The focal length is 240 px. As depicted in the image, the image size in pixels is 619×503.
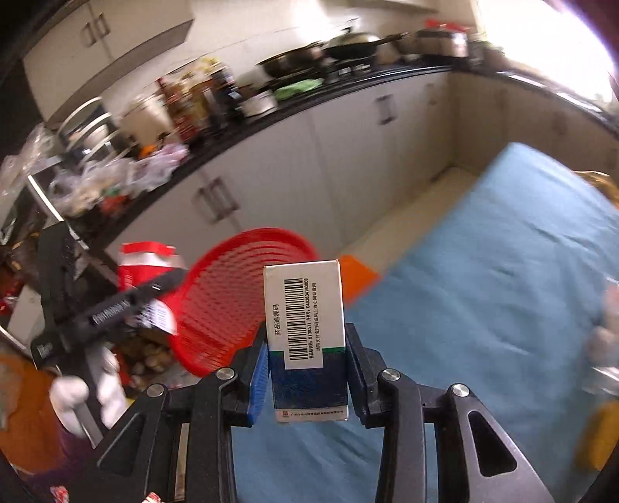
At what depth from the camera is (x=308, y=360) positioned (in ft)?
0.31

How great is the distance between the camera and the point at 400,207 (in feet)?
4.06

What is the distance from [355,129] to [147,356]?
4.637 ft

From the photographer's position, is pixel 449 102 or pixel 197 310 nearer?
pixel 197 310

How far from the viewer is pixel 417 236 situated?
1116mm

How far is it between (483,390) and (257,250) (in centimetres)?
31.5

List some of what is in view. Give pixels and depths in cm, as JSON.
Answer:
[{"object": "blue tablecloth", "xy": [483, 290], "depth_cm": 17.2}]

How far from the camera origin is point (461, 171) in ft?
4.28

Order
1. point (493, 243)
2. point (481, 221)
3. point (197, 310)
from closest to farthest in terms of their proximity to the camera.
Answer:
point (493, 243) < point (481, 221) < point (197, 310)

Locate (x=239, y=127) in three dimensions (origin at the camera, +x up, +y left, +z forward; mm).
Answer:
(410, 192, 594)

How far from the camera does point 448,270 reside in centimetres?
19.7

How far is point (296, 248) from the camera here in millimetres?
285

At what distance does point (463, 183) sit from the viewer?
1239 millimetres

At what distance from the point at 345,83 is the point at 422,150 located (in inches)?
25.19

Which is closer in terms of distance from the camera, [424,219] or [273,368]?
[273,368]

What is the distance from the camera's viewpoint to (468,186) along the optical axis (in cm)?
121.0

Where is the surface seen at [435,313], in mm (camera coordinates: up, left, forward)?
(-39, -110, 177)

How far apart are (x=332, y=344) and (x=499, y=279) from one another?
19.2 cm
